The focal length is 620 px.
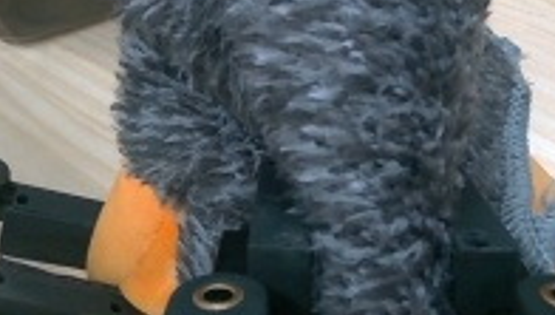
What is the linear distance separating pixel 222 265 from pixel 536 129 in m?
0.20

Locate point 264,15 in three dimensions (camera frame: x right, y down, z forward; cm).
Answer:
(-0.1, -1.8, 7.8)

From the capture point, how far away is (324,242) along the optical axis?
78 mm

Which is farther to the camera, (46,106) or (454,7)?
(46,106)

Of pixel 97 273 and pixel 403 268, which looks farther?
pixel 97 273

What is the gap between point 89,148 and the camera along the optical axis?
10.62 inches

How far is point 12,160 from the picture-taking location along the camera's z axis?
0.27 metres

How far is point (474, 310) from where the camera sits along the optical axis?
78 millimetres

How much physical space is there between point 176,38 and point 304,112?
0.02m

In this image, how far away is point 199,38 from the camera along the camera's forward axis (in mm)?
87

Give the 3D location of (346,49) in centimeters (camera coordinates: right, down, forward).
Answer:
(0.9, -1.3, 7.5)

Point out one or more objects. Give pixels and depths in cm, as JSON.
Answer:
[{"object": "grey fur", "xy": [327, 43], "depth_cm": 7.6}]

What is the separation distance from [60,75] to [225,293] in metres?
0.25

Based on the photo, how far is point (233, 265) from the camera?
8.6 centimetres

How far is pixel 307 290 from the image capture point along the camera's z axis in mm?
78

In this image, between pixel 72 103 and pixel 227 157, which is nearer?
pixel 227 157

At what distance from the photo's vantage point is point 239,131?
0.09 m
